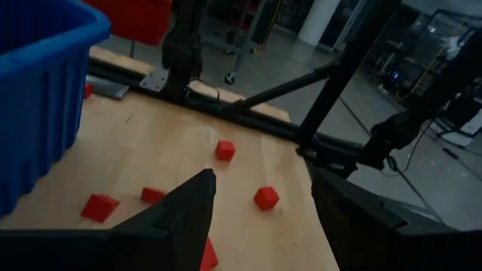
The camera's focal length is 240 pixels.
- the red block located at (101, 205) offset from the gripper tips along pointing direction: 17.1 cm
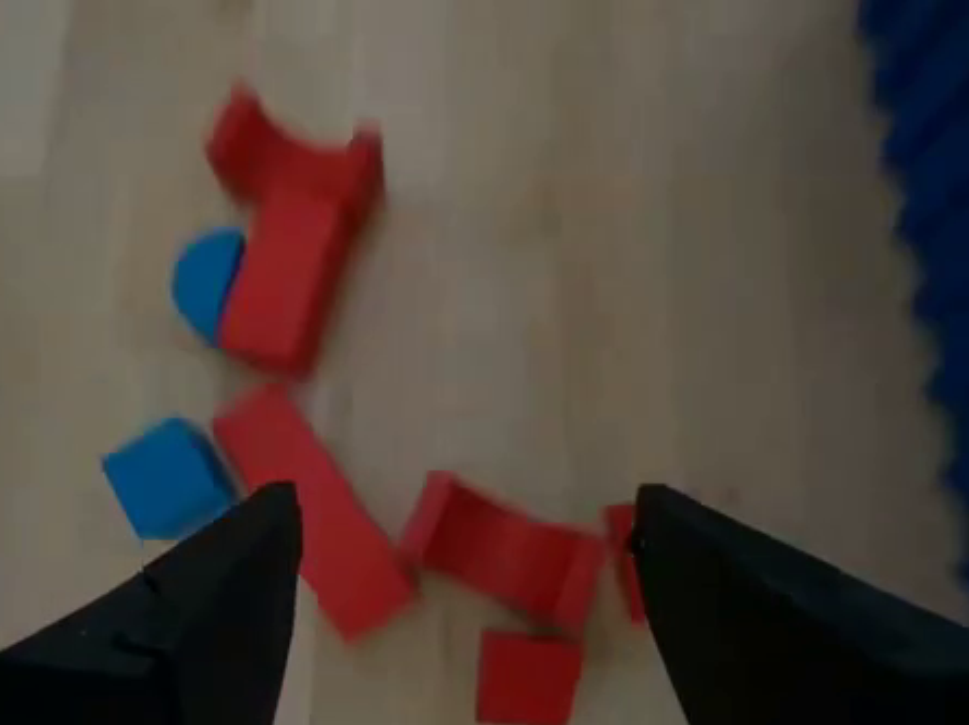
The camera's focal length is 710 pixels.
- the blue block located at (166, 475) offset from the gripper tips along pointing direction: 11.2 cm
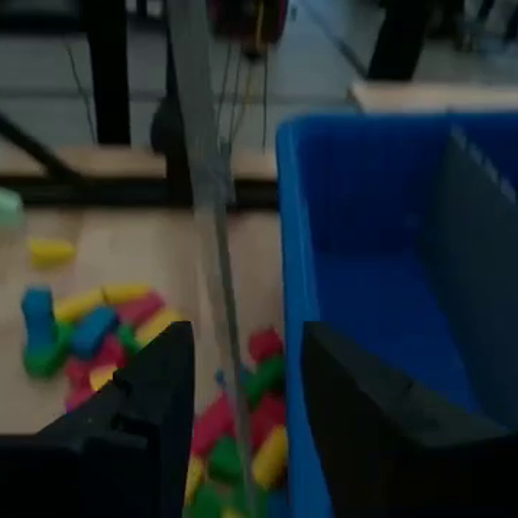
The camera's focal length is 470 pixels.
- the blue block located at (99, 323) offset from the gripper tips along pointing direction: 38.1 cm
